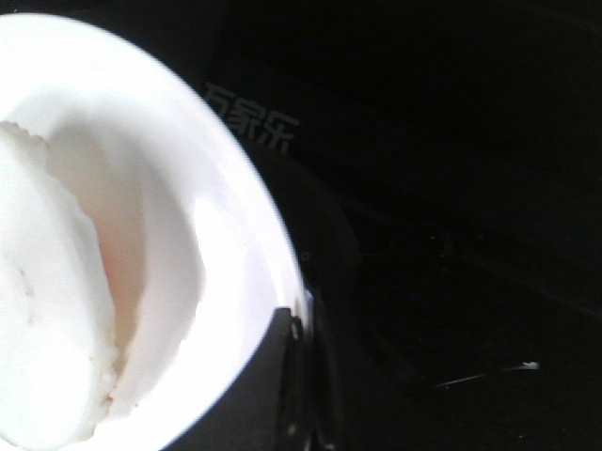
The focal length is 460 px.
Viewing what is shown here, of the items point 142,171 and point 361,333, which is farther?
point 361,333

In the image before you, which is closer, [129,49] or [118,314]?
[129,49]

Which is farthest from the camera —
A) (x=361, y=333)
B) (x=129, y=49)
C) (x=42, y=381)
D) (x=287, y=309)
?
(x=361, y=333)

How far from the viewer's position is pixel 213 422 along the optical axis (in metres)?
0.064

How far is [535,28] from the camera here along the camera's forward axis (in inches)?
6.83

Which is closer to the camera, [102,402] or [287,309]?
[287,309]

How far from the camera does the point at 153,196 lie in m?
0.131

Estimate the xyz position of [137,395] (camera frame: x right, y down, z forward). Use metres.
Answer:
(-0.047, 0.053, 0.136)

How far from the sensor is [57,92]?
13.3 centimetres

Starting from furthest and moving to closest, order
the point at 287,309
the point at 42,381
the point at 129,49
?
the point at 42,381
the point at 129,49
the point at 287,309

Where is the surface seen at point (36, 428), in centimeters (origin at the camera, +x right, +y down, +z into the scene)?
(-7.9, 6.5, 14.1)

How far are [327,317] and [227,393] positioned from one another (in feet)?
0.081

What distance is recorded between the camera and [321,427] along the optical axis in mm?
70

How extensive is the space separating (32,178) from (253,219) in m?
0.068

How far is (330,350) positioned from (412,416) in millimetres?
18

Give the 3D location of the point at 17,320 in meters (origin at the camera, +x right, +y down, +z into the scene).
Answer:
(-0.084, 0.032, 0.140)

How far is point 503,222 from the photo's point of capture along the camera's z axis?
0.175m

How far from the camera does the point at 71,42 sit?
4.86 inches

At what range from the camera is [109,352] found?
0.136m

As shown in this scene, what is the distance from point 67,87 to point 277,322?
9.2 cm

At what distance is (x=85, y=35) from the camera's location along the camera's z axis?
0.396ft
